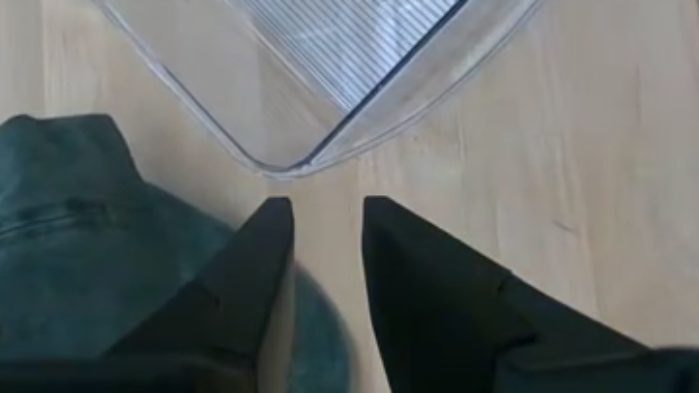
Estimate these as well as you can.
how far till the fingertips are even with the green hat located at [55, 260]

10.5 cm

